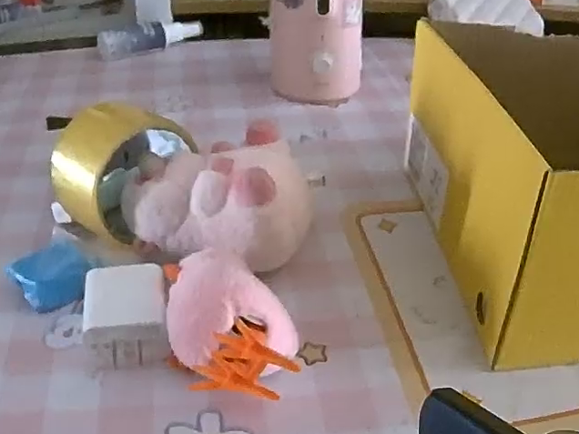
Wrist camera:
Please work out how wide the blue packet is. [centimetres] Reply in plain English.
In reality, the blue packet is 4.4 cm wide.

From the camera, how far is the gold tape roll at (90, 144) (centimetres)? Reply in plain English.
Measured from the camera, the gold tape roll at (90, 144) is 38.4 cm away.

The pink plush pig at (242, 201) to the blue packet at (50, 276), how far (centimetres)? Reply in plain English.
The pink plush pig at (242, 201) and the blue packet at (50, 276) are 11.6 cm apart.

